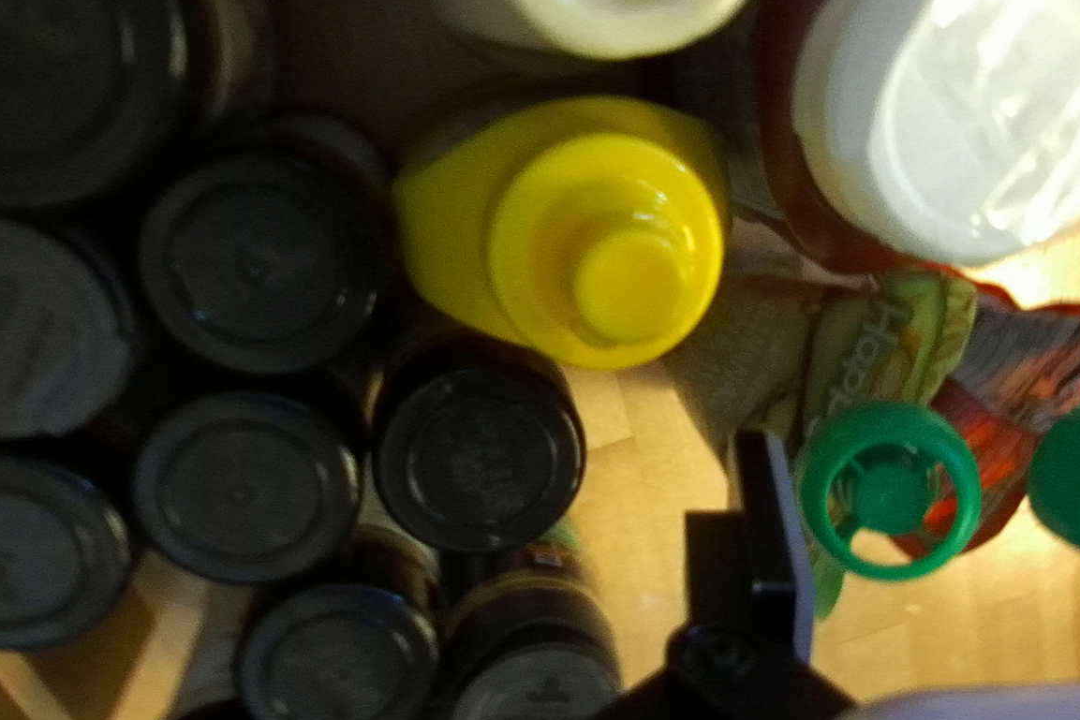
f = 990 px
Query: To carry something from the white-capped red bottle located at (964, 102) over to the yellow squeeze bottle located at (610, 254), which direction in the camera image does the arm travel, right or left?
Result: Left.
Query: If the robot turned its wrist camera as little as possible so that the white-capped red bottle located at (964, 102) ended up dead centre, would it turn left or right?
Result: Right.
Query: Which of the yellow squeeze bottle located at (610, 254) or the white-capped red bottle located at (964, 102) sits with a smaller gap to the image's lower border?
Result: The yellow squeeze bottle.
